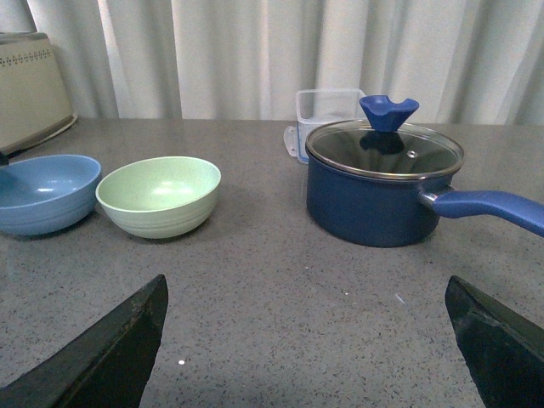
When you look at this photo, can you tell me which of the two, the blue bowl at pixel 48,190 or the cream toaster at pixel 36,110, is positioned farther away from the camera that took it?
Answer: the cream toaster
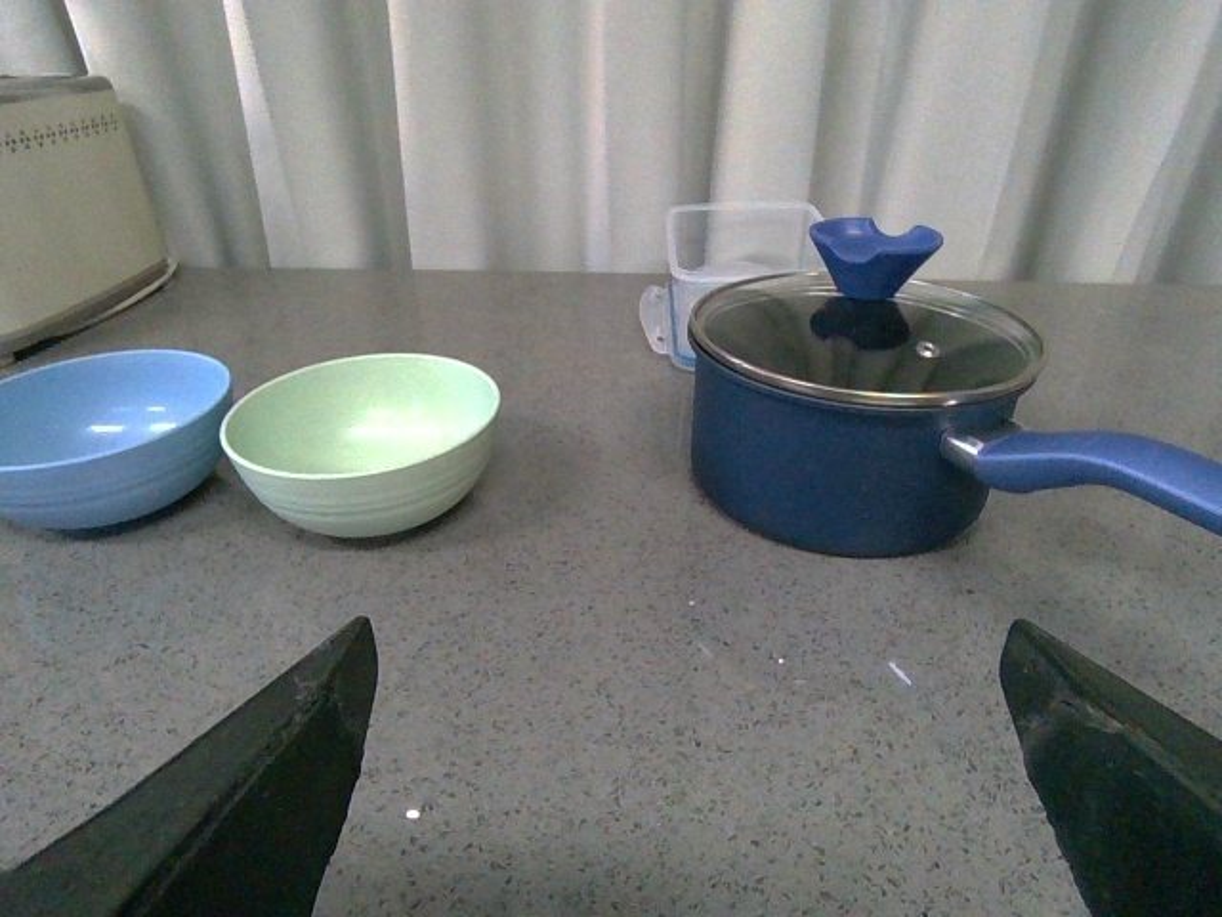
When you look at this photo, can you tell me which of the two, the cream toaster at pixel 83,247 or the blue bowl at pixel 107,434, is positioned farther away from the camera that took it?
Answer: the cream toaster
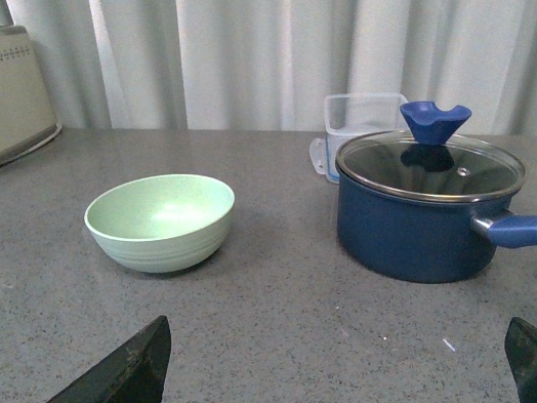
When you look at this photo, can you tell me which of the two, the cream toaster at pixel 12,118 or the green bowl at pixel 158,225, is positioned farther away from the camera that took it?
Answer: the cream toaster
